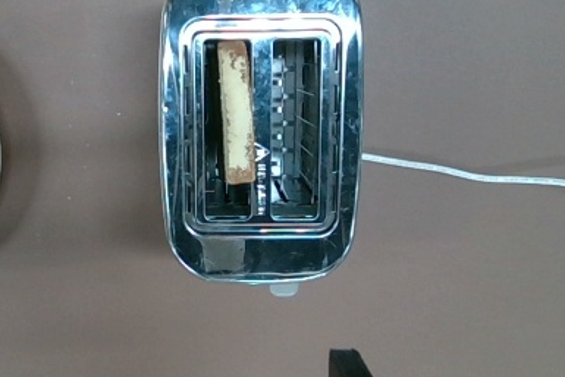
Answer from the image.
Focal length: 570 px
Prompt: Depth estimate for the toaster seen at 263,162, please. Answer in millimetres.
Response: 438

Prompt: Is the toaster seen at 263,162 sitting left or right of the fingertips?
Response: right

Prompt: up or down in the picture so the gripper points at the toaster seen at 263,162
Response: up

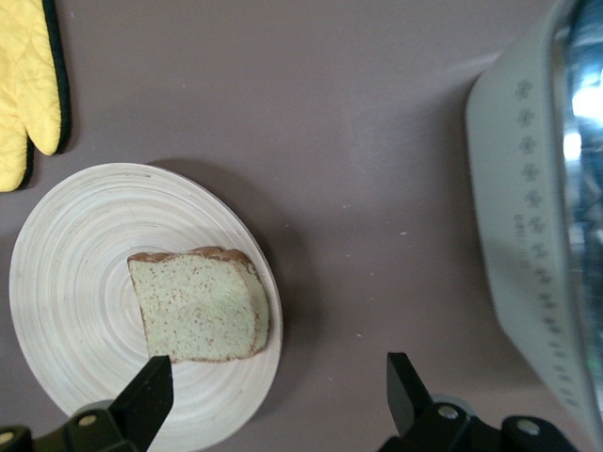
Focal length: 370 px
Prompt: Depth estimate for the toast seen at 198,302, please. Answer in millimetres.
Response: 351

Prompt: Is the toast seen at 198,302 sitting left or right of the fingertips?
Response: left

